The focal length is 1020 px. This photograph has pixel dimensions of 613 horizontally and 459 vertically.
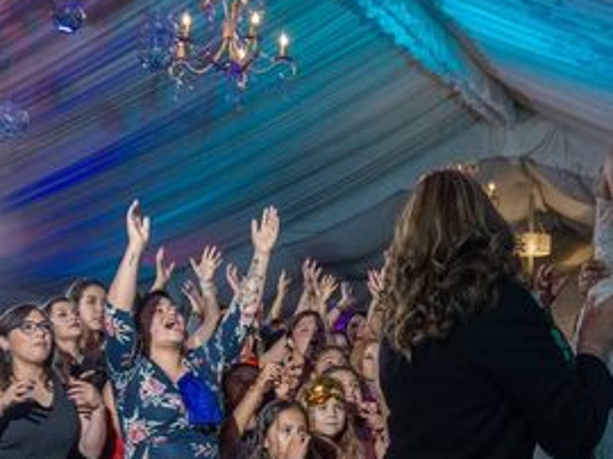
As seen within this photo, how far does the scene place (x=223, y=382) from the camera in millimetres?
4731

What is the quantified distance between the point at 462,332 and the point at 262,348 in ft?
11.8

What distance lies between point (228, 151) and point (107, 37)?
190cm

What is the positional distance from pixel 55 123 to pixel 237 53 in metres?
2.15

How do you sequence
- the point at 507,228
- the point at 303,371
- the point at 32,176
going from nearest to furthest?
the point at 507,228
the point at 303,371
the point at 32,176

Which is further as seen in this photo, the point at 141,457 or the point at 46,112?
the point at 46,112

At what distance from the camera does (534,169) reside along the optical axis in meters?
9.13

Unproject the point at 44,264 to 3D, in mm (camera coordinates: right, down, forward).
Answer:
(-2189, 306, 8801)

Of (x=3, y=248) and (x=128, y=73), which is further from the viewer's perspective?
(x=3, y=248)

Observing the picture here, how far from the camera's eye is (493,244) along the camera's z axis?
182 cm

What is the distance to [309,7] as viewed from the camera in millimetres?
6337

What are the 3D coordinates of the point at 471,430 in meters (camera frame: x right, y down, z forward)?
(0.28, 0.35, 1.72)

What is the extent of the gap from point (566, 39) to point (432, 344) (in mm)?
4246

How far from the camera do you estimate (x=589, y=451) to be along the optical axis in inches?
65.5

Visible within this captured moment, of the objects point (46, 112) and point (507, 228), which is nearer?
point (507, 228)

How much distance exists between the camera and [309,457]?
3811 millimetres

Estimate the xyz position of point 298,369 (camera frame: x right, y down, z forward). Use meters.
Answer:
(-0.03, 0.62, 4.54)

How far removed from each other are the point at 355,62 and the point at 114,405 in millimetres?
3650

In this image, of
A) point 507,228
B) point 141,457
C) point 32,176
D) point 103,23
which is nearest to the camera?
point 507,228

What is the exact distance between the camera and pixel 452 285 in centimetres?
179

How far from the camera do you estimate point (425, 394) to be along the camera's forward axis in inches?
70.3

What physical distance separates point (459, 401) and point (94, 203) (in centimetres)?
655

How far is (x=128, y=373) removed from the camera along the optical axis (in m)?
3.84
